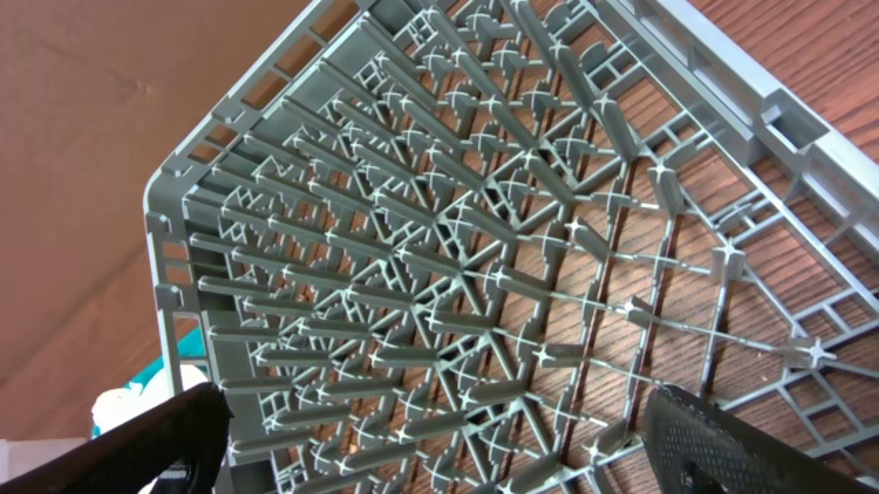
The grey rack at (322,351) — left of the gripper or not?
yep

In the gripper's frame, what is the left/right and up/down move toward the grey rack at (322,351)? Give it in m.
left: 0.107 m, then down: 0.190 m

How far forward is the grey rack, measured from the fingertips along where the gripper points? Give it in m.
around 0.261 m

